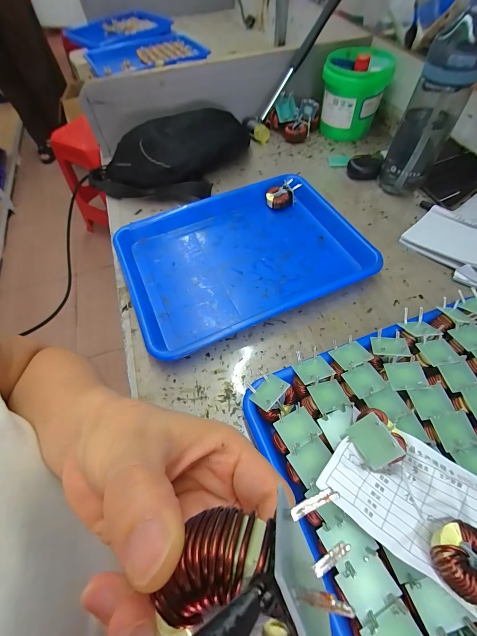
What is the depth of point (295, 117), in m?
0.56
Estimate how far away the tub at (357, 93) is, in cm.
56.2
